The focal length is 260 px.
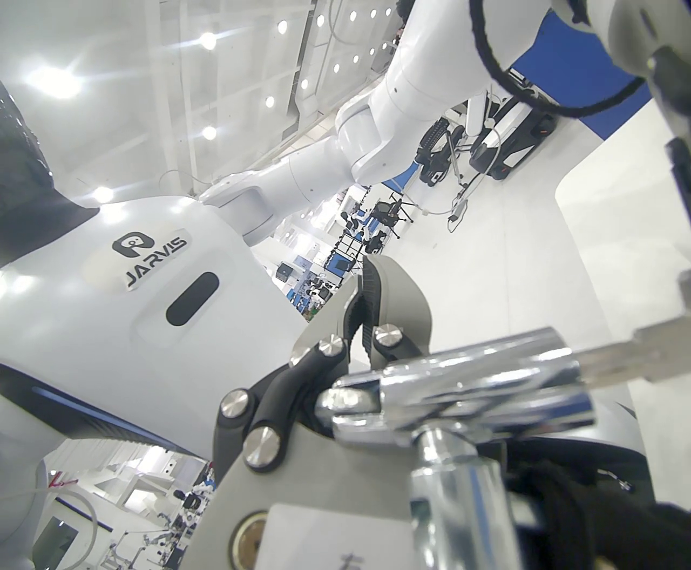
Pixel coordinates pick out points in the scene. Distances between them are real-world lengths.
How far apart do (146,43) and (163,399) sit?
13.578 feet

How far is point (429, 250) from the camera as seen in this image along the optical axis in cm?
311.7

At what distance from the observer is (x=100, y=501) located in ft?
9.014

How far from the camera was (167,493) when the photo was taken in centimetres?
316.3

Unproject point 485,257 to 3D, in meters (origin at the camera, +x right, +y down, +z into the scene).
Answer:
(1.030, -0.148, 2.007)

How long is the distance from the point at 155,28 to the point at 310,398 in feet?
14.110

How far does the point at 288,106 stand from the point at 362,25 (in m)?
2.260

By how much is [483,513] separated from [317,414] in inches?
1.62

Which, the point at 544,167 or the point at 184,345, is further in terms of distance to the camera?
the point at 544,167

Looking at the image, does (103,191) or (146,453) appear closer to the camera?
(103,191)

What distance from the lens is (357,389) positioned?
0.067 metres

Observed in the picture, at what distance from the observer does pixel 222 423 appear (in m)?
0.069

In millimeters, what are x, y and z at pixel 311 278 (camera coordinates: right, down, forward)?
(-793, 52, 5130)

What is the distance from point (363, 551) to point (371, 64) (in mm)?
7152

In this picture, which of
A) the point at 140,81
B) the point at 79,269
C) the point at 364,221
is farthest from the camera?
the point at 364,221

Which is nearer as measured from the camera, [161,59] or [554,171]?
[554,171]

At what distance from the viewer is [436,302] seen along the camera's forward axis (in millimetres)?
2294

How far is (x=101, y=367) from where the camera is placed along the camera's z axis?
21.0cm

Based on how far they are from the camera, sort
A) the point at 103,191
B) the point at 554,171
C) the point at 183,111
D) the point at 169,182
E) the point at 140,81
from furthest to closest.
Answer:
1. the point at 169,182
2. the point at 183,111
3. the point at 103,191
4. the point at 140,81
5. the point at 554,171

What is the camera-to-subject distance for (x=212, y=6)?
287.5 cm

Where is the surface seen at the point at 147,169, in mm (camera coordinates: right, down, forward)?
(-2917, -1526, 3472)

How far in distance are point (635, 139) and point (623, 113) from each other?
0.805 m

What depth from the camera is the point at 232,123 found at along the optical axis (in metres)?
4.350
